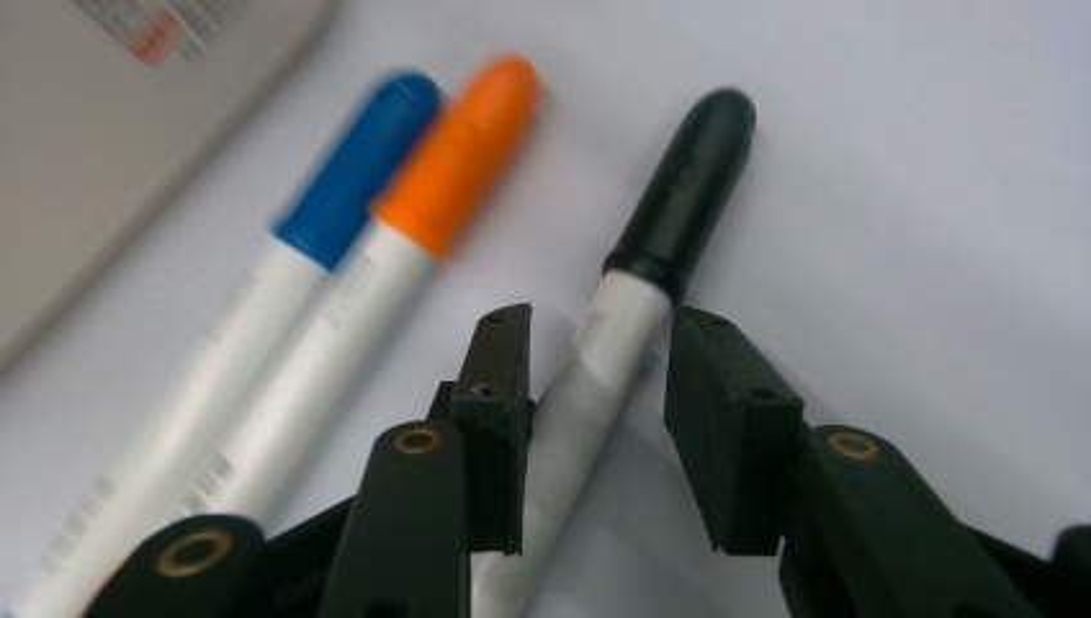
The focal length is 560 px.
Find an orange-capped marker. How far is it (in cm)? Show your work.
Location: (456, 160)
Edges: (407, 235), (524, 59)
Apparent size = sqrt((524 - 407)^2 + (235 - 59)^2) = 211 px
Actual size: about 4.5 cm
Depth = focal length * actual size / apparent size = 560 * 4.5 / 211 = 11.9 cm
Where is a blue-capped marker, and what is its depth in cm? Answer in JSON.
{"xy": [135, 495], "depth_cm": 10.3}
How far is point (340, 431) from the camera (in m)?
0.12
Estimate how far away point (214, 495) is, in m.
0.10
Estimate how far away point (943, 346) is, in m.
0.11
